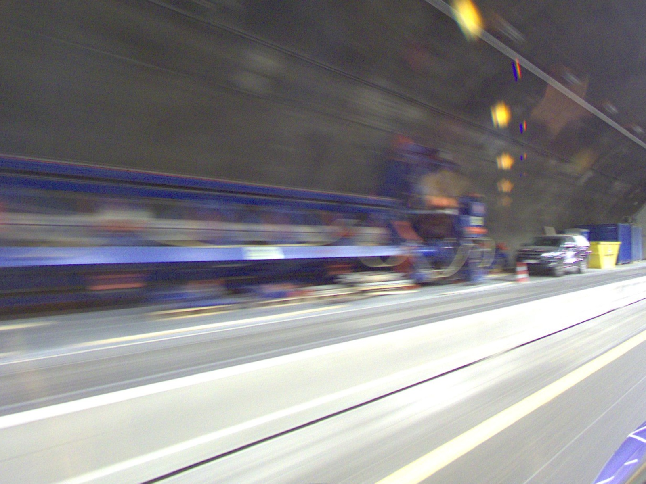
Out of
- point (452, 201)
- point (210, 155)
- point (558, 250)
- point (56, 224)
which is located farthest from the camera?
point (558, 250)

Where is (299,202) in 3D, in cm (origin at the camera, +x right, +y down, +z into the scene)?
(-60, -96, 1012)

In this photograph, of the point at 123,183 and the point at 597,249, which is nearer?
the point at 123,183

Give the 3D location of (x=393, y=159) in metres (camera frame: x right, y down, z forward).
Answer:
(2.39, -2.65, 13.46)

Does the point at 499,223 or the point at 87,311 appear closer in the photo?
the point at 87,311

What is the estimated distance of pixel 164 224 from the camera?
25.6 feet

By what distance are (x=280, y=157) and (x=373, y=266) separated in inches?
173

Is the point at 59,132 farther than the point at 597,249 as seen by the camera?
No

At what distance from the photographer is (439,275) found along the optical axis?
513 inches

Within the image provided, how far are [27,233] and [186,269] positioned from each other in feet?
10.00

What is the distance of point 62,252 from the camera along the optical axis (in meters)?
6.40

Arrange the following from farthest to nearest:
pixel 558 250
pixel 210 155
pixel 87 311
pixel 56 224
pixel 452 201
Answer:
pixel 558 250 → pixel 452 201 → pixel 210 155 → pixel 87 311 → pixel 56 224

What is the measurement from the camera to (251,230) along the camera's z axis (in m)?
9.21

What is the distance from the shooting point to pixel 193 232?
8314 millimetres

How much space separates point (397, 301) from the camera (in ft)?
32.2

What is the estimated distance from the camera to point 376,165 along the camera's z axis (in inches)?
555

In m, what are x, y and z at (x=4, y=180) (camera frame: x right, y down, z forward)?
(-5.07, -0.95, 6.33)

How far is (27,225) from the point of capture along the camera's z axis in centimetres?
650

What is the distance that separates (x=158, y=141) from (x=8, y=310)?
4504 mm

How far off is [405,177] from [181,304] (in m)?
8.93

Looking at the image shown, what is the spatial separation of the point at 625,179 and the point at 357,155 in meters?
26.3

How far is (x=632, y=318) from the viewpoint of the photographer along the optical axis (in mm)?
7696

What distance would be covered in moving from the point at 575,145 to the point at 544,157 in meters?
2.11
